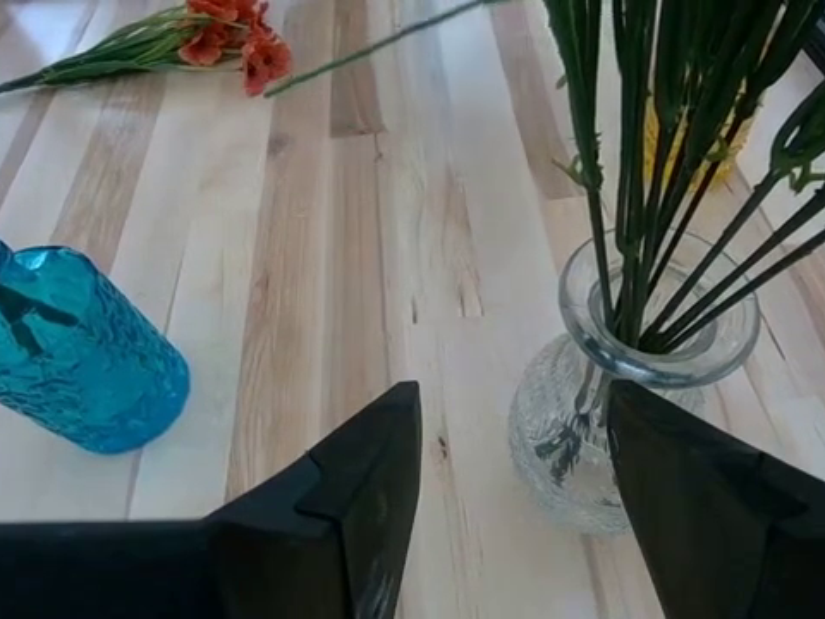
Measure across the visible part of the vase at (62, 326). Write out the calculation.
Real size ≈ 6.3 cm
Edge pixels: (16, 410), (96, 267)
Size in the image = √((96 − 16)² + (410 − 267)²) = 164 px
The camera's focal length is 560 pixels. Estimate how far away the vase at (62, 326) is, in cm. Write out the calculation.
Depth = focal length × real size / size in the image = 560 × 6.3 / 164 = 21.5 cm
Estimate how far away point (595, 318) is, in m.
0.154
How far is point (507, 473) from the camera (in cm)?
25.5
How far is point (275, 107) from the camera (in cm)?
41.6
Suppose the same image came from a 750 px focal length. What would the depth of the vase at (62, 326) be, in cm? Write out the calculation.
Depth = focal length × real size / size in the image = 750 × 6.3 / 164 = 28.8 cm
